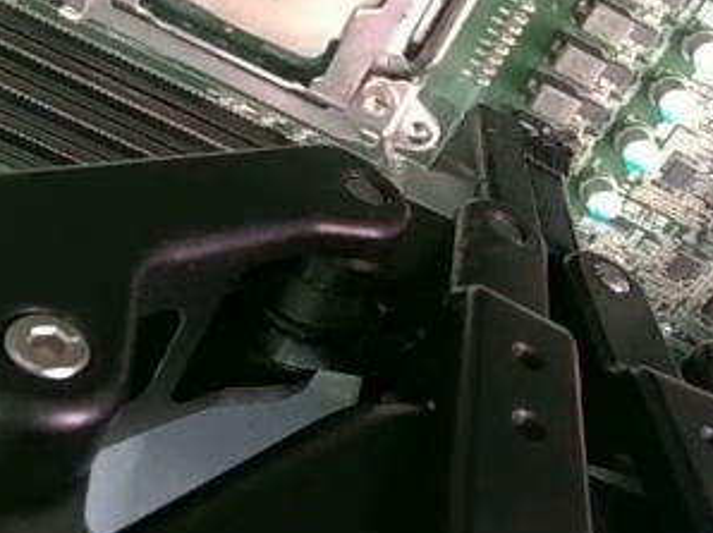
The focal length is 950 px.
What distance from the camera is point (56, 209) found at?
0.09 metres

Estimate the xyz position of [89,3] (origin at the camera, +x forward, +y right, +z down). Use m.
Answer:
(0.209, -0.058, -0.058)

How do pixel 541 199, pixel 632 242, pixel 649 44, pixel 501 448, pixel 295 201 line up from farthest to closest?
pixel 632 242 > pixel 649 44 > pixel 541 199 > pixel 295 201 > pixel 501 448

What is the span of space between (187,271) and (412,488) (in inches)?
1.16

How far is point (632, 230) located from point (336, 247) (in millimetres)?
144

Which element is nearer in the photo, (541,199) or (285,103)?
(541,199)

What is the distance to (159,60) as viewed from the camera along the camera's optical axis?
0.709 feet

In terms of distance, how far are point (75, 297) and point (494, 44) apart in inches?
5.83

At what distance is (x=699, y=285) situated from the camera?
0.776 ft

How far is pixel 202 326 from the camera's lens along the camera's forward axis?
0.10 metres

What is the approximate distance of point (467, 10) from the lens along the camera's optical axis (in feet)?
0.64

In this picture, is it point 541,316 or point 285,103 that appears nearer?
point 541,316

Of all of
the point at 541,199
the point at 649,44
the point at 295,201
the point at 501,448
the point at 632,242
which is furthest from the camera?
the point at 632,242

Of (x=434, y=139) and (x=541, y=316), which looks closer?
(x=541, y=316)

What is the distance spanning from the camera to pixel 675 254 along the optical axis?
0.23 meters

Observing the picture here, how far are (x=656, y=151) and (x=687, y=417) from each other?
12.7cm

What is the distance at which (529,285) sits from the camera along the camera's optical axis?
0.11m

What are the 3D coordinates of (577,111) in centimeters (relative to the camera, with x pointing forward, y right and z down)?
(21.2, 5.1, -3.6)

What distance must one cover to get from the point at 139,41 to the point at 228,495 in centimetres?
15.9

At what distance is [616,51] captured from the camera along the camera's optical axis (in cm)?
20.0

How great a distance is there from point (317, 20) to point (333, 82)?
1.5 centimetres

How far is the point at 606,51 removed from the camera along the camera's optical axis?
0.658 feet

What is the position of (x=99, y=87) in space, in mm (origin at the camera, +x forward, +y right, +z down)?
(220, -59, -41)
